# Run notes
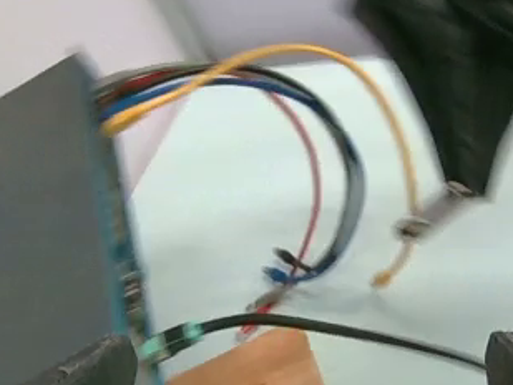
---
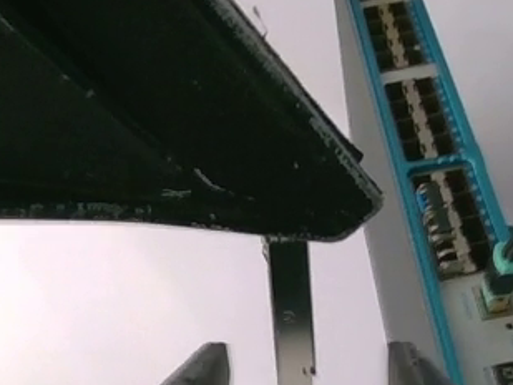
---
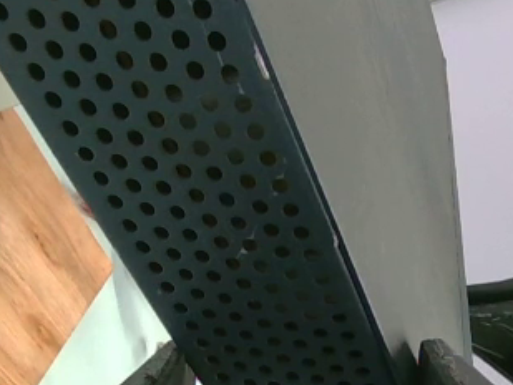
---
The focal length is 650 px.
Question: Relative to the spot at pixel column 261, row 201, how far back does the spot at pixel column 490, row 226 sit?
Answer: 78.0 cm.

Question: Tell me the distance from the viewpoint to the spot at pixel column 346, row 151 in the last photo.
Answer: 13.3 cm.

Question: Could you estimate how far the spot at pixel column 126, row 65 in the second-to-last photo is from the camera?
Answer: 9.5 cm.

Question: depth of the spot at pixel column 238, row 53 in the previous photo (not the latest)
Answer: 9.7 cm.

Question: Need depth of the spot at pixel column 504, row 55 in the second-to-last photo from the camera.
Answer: 66.4 cm.

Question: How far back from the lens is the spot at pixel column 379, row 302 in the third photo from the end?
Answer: 65.1 cm.

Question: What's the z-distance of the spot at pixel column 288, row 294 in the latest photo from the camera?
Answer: 12.2 cm.

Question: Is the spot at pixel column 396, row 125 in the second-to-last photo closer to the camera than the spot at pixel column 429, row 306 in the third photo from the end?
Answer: Yes.

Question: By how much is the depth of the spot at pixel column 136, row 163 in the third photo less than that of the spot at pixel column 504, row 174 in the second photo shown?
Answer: 54.1 cm.

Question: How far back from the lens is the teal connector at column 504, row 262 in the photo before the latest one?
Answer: 23.0 cm.

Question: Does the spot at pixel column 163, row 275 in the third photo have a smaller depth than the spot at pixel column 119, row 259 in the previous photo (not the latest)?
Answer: Yes.

